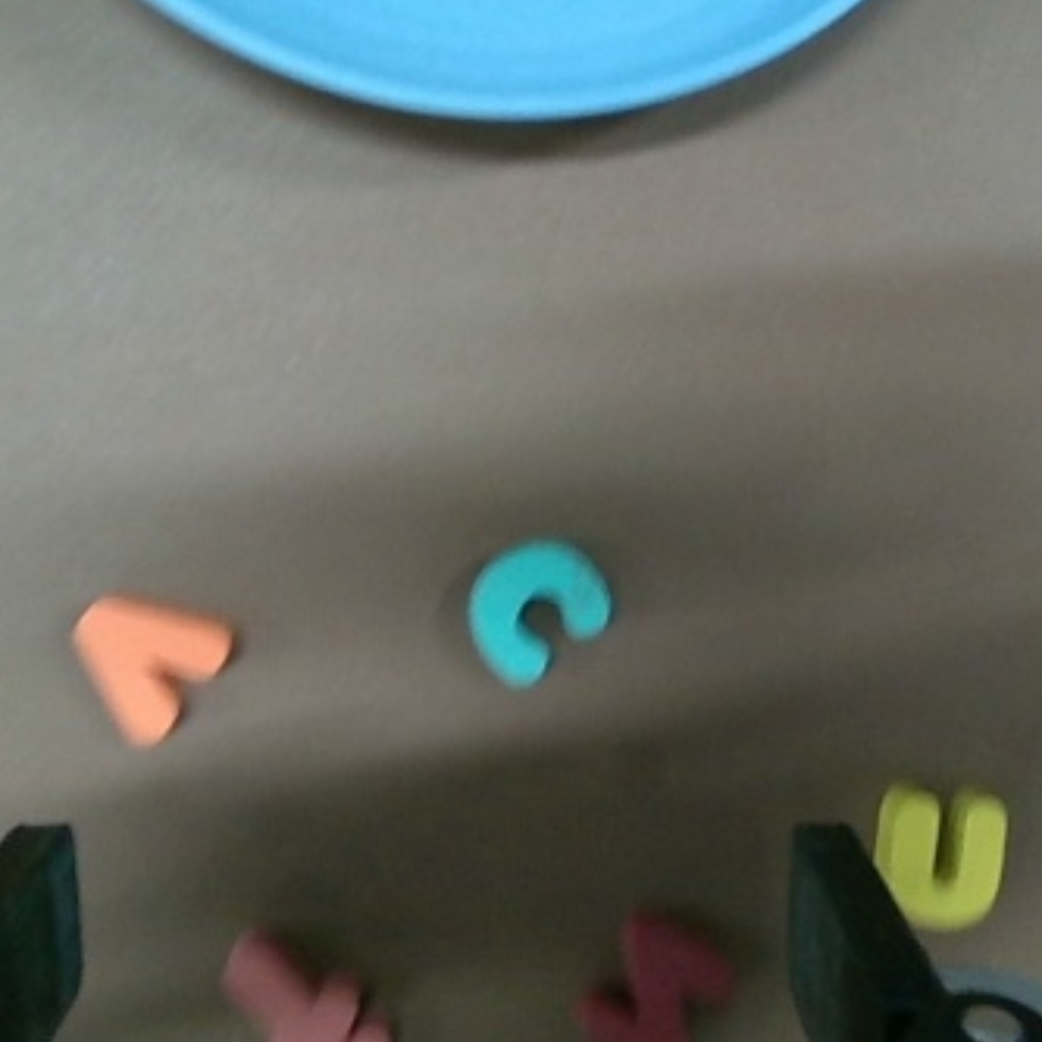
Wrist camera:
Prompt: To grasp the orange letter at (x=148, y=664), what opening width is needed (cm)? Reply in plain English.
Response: The true width of the orange letter at (x=148, y=664) is 2.3 cm.

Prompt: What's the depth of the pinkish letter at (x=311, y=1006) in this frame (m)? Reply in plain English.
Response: The z-distance from the camera to the pinkish letter at (x=311, y=1006) is 0.215 m.

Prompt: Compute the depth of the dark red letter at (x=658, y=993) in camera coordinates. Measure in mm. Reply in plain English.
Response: From the lens, the dark red letter at (x=658, y=993) is about 224 mm away.

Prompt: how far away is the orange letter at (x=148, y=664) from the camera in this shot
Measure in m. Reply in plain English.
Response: The depth of the orange letter at (x=148, y=664) is 0.211 m.

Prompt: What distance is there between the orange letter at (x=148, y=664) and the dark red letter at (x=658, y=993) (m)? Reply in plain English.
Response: Measured in 3D, the distance from the orange letter at (x=148, y=664) to the dark red letter at (x=658, y=993) is 0.112 m.

